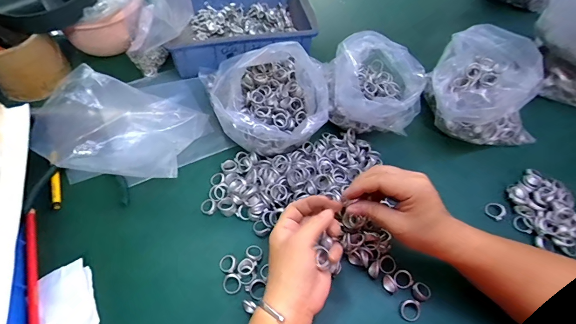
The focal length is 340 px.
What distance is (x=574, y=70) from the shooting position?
500mm

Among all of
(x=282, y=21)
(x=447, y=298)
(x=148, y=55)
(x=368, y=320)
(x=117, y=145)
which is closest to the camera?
(x=368, y=320)

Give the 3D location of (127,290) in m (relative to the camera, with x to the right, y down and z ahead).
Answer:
(-0.177, 0.142, 0.376)

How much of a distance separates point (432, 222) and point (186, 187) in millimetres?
304

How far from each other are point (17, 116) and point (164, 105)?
6.90 inches

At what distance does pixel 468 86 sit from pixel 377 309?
1.027ft

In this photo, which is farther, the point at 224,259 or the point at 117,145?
the point at 117,145

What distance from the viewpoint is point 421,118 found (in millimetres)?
518

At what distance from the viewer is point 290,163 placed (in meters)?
0.460

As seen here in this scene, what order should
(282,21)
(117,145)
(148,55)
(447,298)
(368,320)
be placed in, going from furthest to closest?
(282,21) > (148,55) > (117,145) > (447,298) > (368,320)

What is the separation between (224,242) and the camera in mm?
413

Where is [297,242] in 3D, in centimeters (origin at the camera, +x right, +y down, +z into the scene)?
(0.9, 7.7, 32.3)

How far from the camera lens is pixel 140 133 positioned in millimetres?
480

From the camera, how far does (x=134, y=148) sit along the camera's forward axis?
46.4 centimetres

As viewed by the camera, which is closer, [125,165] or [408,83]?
[125,165]

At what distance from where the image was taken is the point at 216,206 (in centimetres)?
43.2

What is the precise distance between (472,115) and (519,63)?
0.104 meters

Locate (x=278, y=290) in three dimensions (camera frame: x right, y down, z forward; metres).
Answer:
(-0.009, 0.117, 0.309)

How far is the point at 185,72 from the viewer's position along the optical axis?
1.779ft

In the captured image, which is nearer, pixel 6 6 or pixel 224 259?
pixel 224 259

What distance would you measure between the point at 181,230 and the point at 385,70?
1.231 feet

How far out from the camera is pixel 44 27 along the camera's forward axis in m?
0.487

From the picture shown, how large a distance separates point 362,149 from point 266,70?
18.0 centimetres
